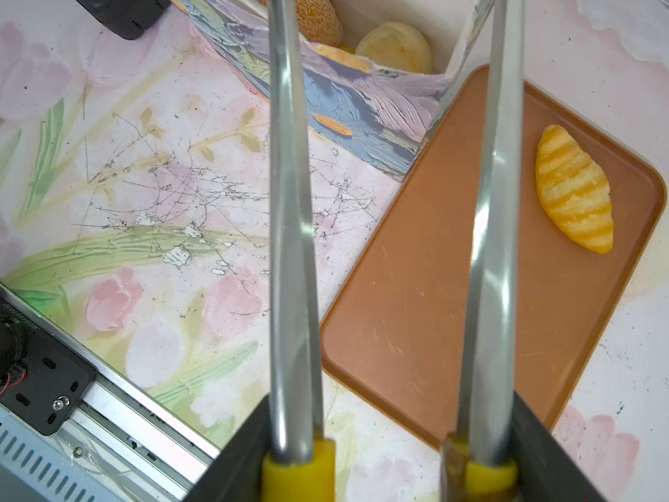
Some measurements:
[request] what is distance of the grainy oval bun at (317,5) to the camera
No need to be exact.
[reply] 13 inches
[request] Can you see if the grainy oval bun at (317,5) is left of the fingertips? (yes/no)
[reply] Yes
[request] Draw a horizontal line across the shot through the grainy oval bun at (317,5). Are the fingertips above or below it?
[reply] Below
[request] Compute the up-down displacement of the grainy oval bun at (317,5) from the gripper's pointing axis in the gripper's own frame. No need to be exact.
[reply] Up by 4 inches
